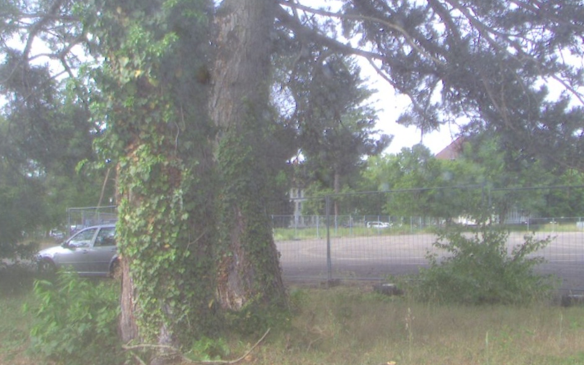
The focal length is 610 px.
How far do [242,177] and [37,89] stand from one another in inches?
226

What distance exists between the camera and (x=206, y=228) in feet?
16.3

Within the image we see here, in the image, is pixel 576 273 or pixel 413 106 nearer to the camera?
pixel 413 106

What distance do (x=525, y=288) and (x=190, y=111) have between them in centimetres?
659

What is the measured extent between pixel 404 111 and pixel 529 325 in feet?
23.9

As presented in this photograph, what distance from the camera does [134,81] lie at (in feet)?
15.4

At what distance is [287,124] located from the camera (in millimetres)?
14246

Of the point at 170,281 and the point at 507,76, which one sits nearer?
the point at 170,281

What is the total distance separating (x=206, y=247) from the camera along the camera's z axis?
4920 millimetres

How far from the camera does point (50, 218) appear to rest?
44.0ft

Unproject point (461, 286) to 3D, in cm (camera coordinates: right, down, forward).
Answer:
(274, 163, 991)

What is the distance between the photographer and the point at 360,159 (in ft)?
49.2

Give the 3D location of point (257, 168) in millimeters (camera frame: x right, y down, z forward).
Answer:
(-415, -154, 7340)

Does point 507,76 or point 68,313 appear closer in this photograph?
point 68,313

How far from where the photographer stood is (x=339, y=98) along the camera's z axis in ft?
45.8

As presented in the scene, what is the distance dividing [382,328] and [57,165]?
28.8 ft

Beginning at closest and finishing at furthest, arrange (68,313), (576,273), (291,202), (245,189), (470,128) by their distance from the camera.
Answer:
(68,313) < (245,189) < (470,128) < (291,202) < (576,273)

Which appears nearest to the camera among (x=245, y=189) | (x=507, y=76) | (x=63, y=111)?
(x=507, y=76)

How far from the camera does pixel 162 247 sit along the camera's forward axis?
470 centimetres

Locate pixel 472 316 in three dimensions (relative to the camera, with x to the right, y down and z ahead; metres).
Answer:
(2.28, 1.63, 7.73)

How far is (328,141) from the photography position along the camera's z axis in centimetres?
1381

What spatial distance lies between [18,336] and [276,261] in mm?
2876

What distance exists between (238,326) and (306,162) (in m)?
9.90
